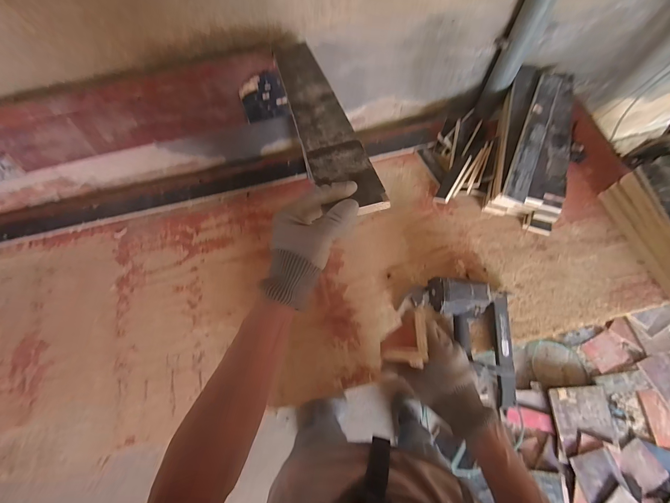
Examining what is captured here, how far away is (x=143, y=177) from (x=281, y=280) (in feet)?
3.197

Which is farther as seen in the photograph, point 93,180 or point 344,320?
point 93,180

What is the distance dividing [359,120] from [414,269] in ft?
1.889

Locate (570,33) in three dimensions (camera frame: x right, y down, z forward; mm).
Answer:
(729, -675, 906)

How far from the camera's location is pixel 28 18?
56.1 centimetres

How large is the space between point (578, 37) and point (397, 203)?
0.779 meters

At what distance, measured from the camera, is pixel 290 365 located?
0.793 meters

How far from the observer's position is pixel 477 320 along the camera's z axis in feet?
2.670

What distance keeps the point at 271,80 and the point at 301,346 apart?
2.276ft

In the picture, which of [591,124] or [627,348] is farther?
[627,348]

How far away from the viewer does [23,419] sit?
0.758m

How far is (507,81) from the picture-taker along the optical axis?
36.93 inches

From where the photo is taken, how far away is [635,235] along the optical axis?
853mm

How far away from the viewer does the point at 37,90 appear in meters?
0.680

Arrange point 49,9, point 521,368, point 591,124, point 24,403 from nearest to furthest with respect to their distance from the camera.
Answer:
point 49,9 → point 24,403 → point 591,124 → point 521,368

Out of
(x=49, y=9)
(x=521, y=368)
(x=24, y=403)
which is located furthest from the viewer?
(x=521, y=368)

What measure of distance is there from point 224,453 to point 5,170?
90.6 cm

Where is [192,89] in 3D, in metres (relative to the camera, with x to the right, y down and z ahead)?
(-0.343, -0.389, 0.703)

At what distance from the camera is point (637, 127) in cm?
157.3

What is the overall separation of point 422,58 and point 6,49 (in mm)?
990

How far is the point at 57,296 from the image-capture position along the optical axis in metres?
0.878

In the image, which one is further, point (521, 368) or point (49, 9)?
point (521, 368)

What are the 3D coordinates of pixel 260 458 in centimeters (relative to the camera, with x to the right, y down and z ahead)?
(-31.7, 87.8, 124.1)
